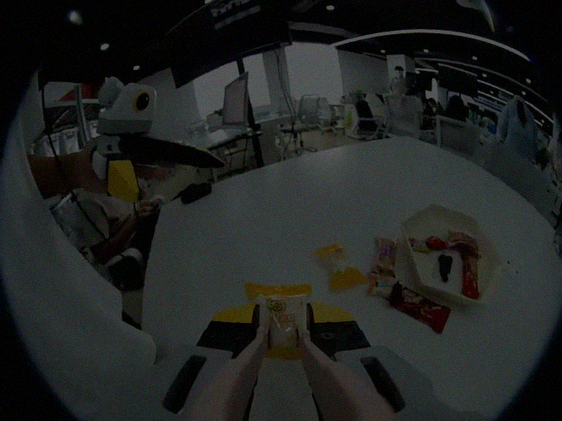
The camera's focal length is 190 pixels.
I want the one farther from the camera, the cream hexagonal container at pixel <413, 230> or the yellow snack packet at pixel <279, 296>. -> the cream hexagonal container
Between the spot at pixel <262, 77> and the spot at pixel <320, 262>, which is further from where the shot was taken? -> The spot at pixel <262, 77> is more distant.
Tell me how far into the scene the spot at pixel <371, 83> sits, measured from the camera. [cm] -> That's 432.8 cm.
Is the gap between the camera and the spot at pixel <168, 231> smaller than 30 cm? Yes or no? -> No
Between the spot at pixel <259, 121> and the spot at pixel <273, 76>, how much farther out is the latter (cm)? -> I'd say 180.5 cm.
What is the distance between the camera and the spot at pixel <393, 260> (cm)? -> About 21.9 cm from the camera.
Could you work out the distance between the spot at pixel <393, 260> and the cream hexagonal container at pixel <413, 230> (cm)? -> They're about 8.1 cm apart.
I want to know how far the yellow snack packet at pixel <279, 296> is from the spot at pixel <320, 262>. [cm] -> approx 14.1 cm
